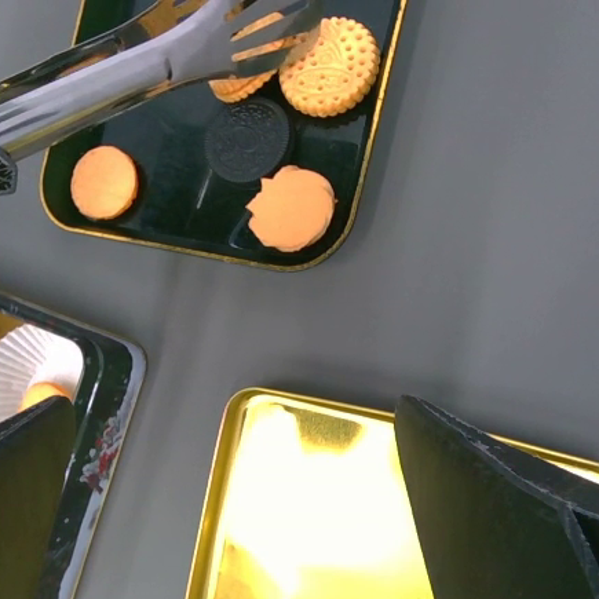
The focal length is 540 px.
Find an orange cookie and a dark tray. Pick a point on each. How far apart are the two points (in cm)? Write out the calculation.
Orange cookie: pixel (327, 81), depth: about 25.9 cm
Dark tray: pixel (186, 209), depth: about 29.4 cm
Gap across the image: about 8.9 cm
Depth gap = 29.4 - 25.9 = 3.5 cm
Distance = sqrt(gap across the image^2 + depth gap^2) = sqrt(8.9^2 + 3.5^2) = 9.6 cm
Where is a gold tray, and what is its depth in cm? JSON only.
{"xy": [309, 570], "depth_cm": 25.9}
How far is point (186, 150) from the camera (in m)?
0.30
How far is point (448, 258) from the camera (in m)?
0.25
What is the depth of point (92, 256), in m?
0.32
